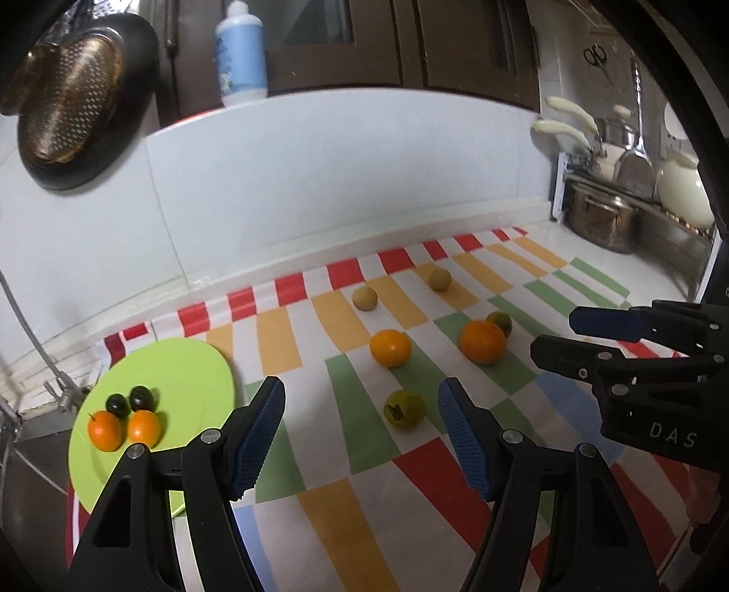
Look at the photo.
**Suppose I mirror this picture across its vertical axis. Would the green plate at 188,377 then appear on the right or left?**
right

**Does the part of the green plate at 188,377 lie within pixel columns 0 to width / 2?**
yes

